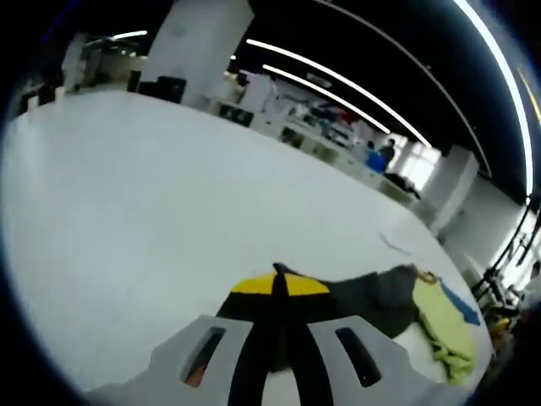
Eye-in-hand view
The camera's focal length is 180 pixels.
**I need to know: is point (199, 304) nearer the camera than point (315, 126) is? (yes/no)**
yes

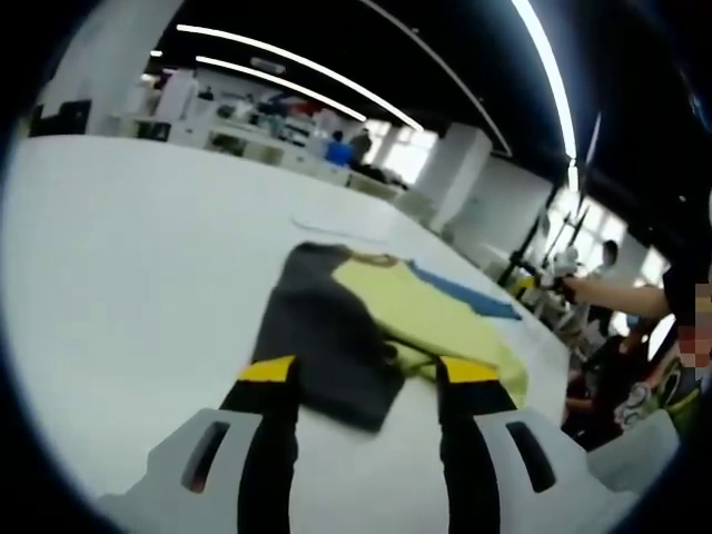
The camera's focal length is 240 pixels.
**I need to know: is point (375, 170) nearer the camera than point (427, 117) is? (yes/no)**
yes

